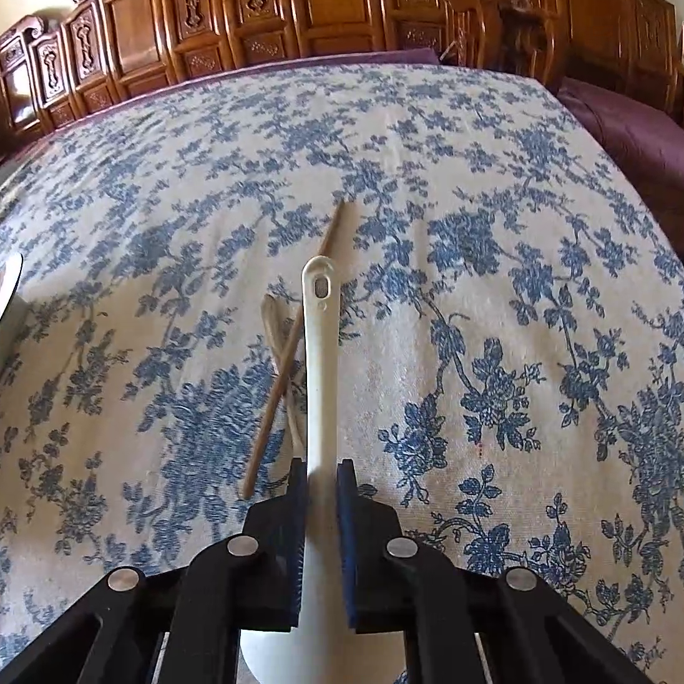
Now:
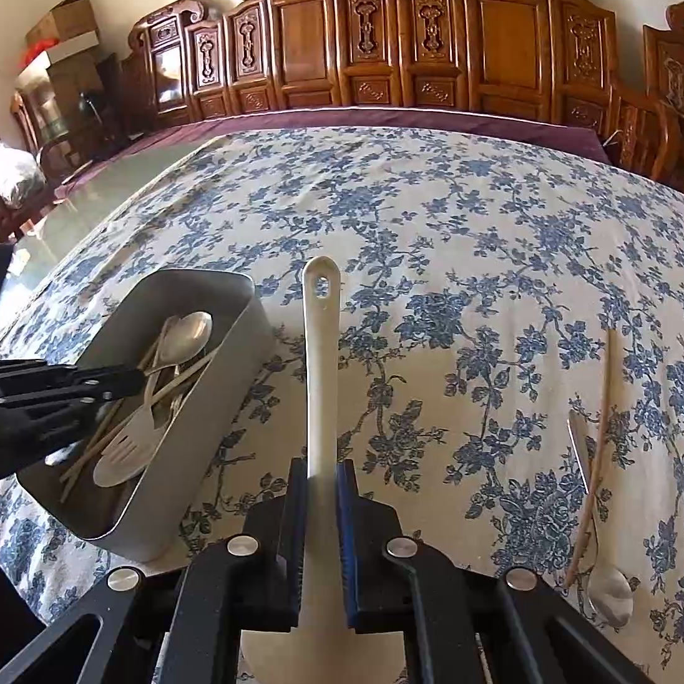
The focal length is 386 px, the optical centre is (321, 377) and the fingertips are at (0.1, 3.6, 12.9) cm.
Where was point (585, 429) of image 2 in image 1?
[284, 311]
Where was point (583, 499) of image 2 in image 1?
[272, 390]
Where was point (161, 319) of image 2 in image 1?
out of view
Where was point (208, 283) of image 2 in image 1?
out of view
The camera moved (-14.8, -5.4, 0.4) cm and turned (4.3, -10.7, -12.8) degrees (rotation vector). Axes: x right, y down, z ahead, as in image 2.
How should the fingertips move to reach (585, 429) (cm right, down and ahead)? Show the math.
Match in image 1: (284, 311)
Lens distortion: too large to triangulate
Estimated depth ≈ 20.9 cm
Right of the camera ≈ 17.4 cm
Down from the camera ≈ 3.4 cm
Offset = (right, down, depth) − fingertips = (17.4, 3.4, 20.9) − (0.1, 3.6, 12.9) = (17.3, -0.2, 8.0) cm
Between the fingers? no
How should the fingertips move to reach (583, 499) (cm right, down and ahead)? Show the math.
Match in image 1: (272, 390)
Lens distortion: too large to triangulate
Estimated depth ≈ 18.4 cm
Right of the camera ≈ 15.8 cm
Down from the camera ≈ 7.3 cm
Offset = (right, down, depth) − fingertips = (15.8, 7.3, 18.4) − (0.1, 3.6, 12.9) = (15.7, 3.7, 5.5) cm
Between the fingers? no
